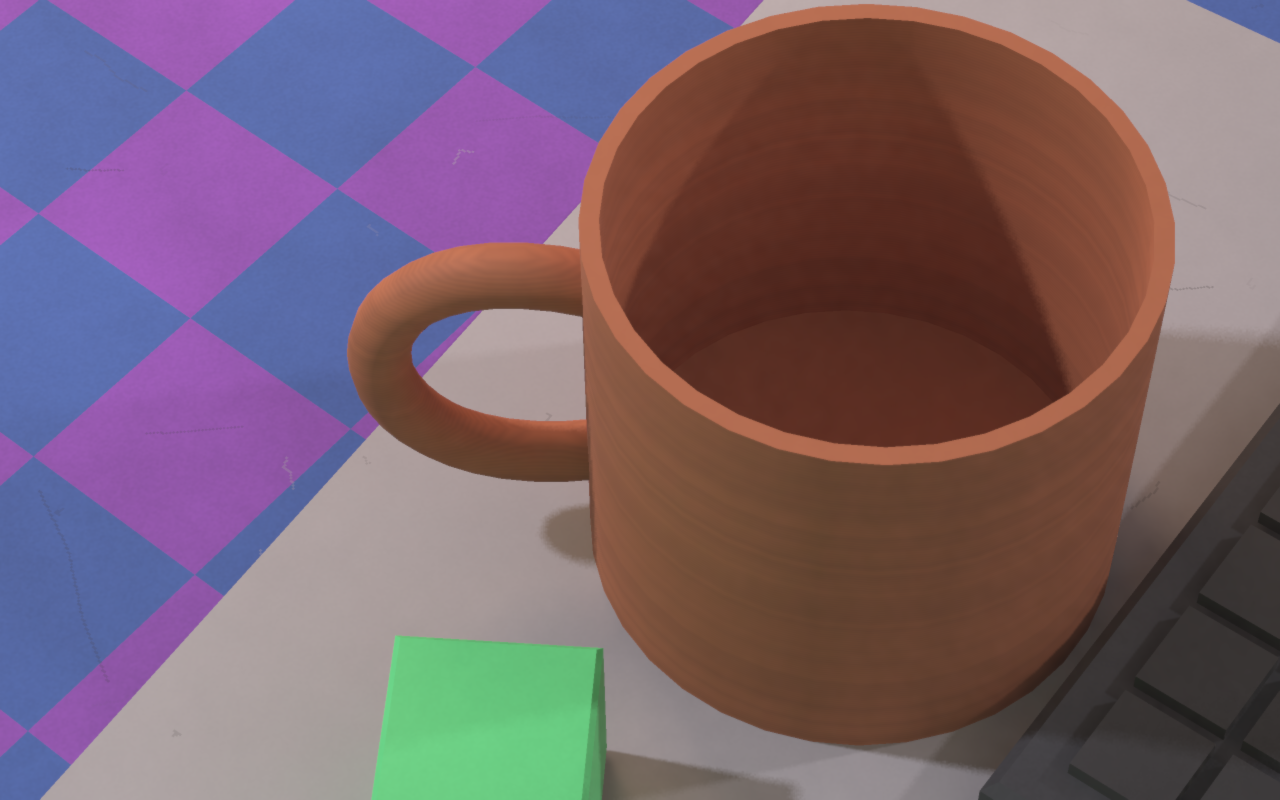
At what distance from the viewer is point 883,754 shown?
48.1 cm

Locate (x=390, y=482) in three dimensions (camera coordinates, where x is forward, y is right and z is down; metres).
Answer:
(0.513, -0.042, 0.014)

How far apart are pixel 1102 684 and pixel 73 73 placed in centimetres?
22.7

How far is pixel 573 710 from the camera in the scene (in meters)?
0.45

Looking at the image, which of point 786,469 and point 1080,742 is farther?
point 1080,742

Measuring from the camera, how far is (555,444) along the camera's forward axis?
0.49 m

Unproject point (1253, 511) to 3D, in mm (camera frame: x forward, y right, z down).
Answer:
(491, 99, 18)

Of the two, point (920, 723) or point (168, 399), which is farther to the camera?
point (168, 399)

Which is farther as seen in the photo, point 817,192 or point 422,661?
point 817,192

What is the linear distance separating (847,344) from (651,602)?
71 millimetres

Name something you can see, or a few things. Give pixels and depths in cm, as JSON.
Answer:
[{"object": "mug", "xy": [836, 310], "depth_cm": 52.8}]

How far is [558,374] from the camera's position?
52.6 centimetres

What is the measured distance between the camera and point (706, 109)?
474 mm

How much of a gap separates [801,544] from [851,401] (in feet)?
0.27

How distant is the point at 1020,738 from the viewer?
1.537 ft

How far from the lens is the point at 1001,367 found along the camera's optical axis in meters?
0.52

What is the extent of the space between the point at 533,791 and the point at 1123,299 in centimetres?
11.9

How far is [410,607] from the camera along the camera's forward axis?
498 mm
